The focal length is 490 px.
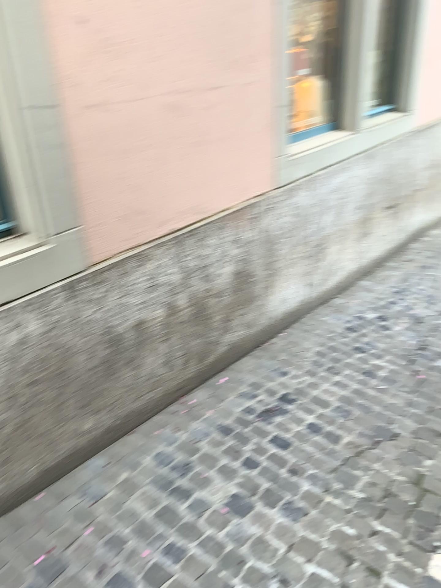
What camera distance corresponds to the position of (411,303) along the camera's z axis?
12.1ft

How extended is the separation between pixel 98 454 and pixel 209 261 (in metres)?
1.08

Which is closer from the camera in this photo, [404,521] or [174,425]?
[404,521]

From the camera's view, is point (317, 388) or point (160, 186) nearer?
point (160, 186)

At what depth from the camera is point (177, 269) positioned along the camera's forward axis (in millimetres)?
2367

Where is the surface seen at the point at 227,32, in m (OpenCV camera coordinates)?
(0.03, -1.12, 2.14)

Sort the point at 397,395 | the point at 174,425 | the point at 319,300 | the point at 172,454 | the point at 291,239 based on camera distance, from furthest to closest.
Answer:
the point at 319,300
the point at 291,239
the point at 397,395
the point at 174,425
the point at 172,454

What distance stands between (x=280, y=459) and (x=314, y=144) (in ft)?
6.67

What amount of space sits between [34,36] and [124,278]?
95cm

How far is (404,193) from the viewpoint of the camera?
166 inches

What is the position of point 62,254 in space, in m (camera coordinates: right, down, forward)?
(-0.59, -0.12, 1.83)

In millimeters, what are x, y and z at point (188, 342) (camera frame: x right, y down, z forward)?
(-164, 287, 2551)

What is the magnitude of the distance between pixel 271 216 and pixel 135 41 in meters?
1.40

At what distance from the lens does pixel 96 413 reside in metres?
2.12

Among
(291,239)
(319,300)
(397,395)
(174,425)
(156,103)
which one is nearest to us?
(156,103)

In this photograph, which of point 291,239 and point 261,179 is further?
point 291,239

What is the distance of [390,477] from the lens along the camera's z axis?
2086 millimetres

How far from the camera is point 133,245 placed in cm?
208

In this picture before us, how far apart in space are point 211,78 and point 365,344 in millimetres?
1888

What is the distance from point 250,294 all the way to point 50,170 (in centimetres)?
149

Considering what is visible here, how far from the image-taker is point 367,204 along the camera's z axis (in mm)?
4016

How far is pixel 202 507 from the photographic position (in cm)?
190

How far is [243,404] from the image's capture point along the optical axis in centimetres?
253
